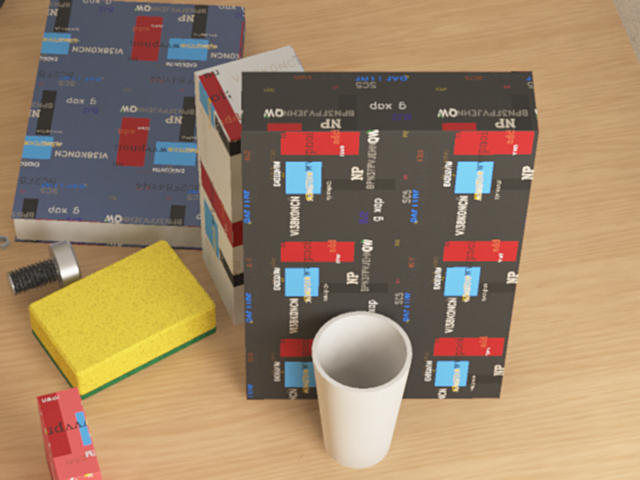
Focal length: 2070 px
3D dist the spot at [489, 48] to the box at [384, 219] (feet) ... 1.4
the sponge at [122, 319] depth (from camera) (feet) ... 4.8
the box at [384, 219] distance to camera (feet) ... 4.3
viewer distance to the bolt at [47, 270] (feet) ... 5.0
the spot at [495, 170]-to-book at [119, 122] depth gap (feet) ... 1.0
the spot at [262, 437] distance from lens (feet) ... 4.8
